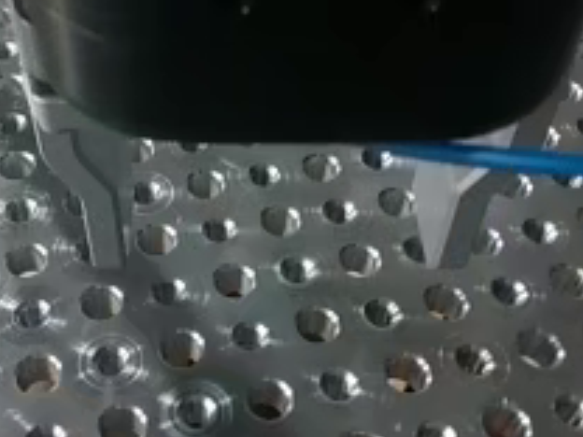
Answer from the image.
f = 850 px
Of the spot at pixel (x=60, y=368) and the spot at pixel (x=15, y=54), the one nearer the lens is the spot at pixel (x=60, y=368).
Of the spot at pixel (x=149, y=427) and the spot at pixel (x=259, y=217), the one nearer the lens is the spot at pixel (x=149, y=427).
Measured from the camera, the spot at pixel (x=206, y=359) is 168 mm away.
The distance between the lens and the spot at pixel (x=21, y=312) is 171 mm.
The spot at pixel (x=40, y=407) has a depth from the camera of 158 mm.
